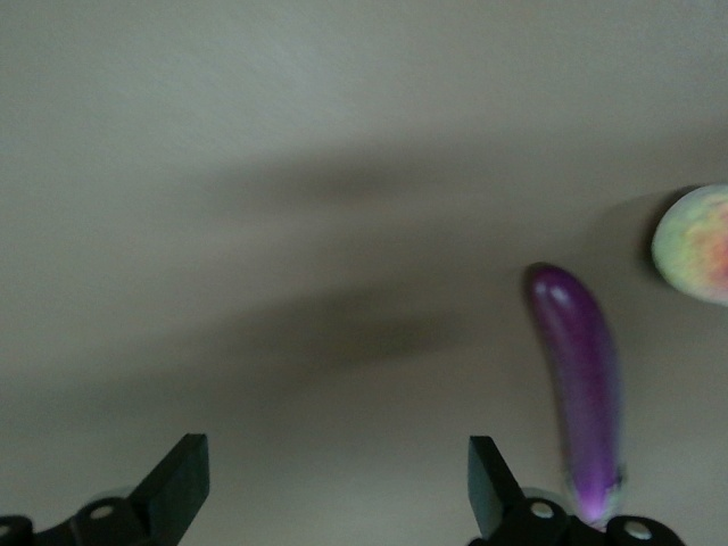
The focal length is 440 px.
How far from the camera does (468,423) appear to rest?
330mm

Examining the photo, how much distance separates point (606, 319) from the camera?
1.037 ft

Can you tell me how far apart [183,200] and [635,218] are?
289mm

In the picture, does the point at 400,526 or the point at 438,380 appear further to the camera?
the point at 400,526

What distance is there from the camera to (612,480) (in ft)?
1.075

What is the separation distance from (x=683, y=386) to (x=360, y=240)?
28.4 centimetres

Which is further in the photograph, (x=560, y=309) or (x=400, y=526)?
(x=400, y=526)

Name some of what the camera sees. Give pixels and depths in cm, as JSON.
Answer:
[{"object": "eggplant", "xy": [580, 388], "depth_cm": 29.9}, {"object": "peach", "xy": [696, 245], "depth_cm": 25.8}]

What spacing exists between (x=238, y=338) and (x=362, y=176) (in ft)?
0.429

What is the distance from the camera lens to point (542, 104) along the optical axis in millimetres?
262

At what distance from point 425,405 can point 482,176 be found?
165mm

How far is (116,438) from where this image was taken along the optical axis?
0.300 meters

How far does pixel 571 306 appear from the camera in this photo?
0.278 meters

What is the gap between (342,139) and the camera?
0.255 meters

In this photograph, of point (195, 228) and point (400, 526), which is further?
point (400, 526)

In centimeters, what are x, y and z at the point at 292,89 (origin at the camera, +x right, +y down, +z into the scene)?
(-4.1, -10.5, 24.4)

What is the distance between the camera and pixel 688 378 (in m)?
0.342

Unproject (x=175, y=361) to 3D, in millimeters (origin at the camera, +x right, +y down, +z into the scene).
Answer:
(-125, 54, 287)
